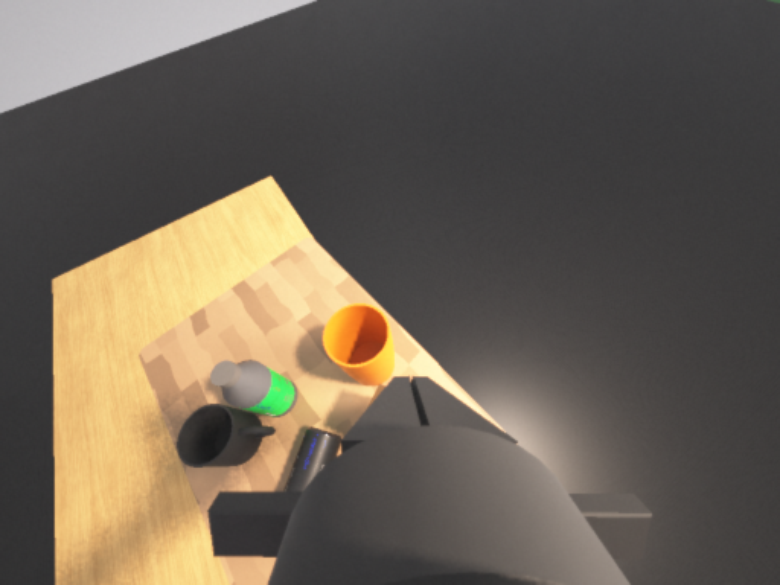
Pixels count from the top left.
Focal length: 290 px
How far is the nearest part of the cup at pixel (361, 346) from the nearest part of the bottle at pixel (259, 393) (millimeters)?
~87 millimeters
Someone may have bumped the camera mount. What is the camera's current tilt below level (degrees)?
~60°
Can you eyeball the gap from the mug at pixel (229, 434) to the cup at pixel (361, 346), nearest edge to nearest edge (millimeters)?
~126 millimeters
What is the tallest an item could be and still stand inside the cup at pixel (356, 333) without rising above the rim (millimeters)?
~128 millimeters
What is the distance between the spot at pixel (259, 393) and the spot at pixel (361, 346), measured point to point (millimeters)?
~177 millimeters
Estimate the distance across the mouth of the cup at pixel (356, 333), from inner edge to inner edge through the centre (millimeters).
~81 millimeters
